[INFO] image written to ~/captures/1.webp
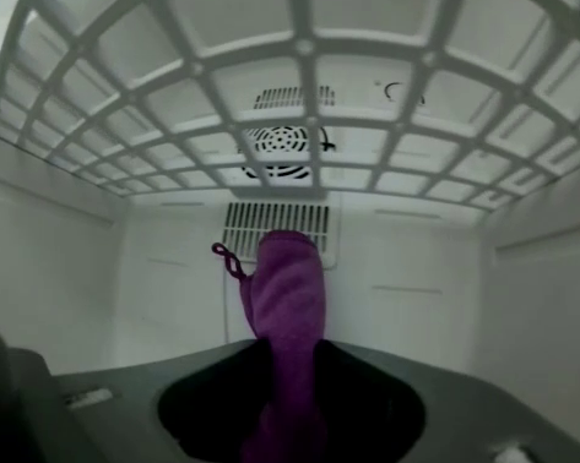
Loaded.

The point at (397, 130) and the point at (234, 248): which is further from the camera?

The point at (234, 248).

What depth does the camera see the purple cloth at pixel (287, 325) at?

0.096 meters.

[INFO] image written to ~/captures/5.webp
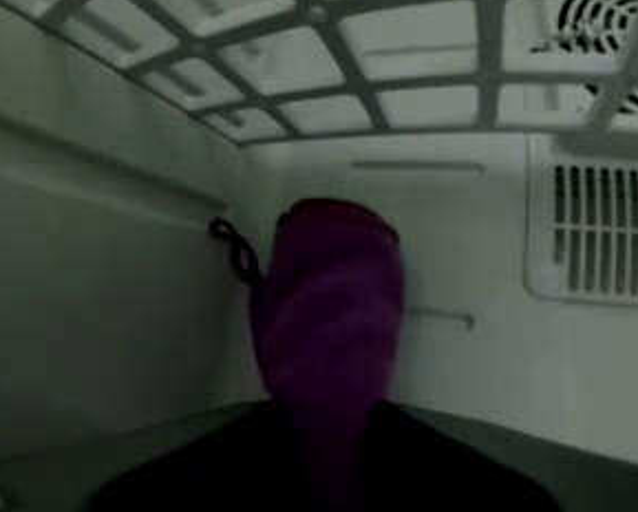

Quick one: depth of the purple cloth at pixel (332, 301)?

0.109 meters.

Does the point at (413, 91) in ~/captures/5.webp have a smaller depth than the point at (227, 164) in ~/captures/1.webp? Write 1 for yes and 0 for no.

0

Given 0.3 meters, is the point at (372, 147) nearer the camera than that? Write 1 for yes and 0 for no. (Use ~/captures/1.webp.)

1

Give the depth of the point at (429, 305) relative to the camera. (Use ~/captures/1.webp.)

0.113 meters.

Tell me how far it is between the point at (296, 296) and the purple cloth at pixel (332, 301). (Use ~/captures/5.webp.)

0.012 meters.

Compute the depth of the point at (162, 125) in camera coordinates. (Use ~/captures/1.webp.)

0.073 meters.

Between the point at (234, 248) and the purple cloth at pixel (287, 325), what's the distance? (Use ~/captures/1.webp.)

0.083 meters.

